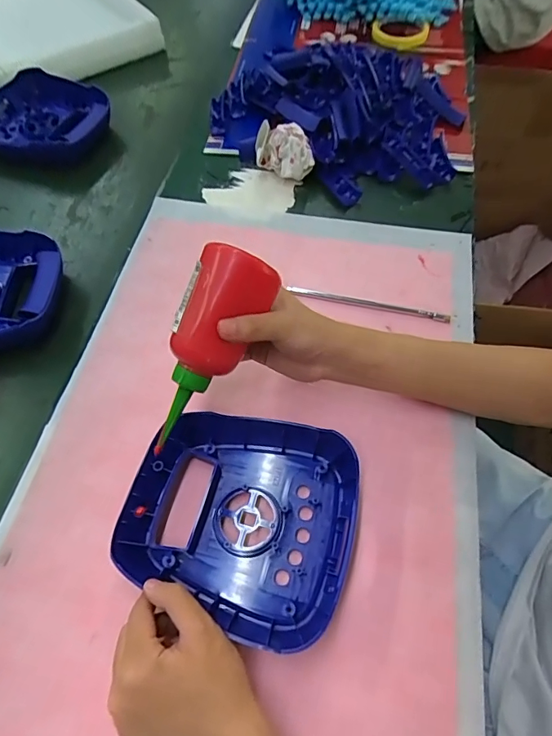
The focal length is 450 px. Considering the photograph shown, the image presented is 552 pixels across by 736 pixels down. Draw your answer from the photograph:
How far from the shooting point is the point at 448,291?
0.519 m

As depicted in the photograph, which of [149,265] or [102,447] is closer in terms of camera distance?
[102,447]

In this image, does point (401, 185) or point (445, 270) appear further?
point (401, 185)

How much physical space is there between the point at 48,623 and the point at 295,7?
993mm

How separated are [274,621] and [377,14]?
0.940m

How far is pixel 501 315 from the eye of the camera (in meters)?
1.040

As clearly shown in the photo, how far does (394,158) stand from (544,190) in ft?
2.607

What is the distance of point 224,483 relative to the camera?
15.64 inches

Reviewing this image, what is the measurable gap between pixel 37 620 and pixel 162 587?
0.118 meters

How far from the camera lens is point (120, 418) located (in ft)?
1.428

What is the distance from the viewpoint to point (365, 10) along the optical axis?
79.9 cm

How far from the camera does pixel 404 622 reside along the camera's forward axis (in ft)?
1.157

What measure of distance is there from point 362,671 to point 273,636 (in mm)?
72

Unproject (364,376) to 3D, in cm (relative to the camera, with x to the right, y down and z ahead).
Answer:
(8.0, 0.8, 41.1)

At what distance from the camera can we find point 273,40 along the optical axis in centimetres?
78.3

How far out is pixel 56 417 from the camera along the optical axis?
0.433 metres

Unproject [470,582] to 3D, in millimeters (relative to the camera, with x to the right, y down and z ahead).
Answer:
(158, 174, 363)

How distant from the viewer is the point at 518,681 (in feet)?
1.375

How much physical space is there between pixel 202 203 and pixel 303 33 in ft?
1.466

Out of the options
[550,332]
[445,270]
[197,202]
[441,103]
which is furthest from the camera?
[550,332]

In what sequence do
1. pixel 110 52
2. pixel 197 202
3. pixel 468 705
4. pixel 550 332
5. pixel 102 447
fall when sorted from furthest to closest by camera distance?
pixel 550 332 → pixel 110 52 → pixel 197 202 → pixel 102 447 → pixel 468 705

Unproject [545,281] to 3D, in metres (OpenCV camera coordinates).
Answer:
(0.753, -0.241, 1.270)

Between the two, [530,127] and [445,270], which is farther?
[530,127]
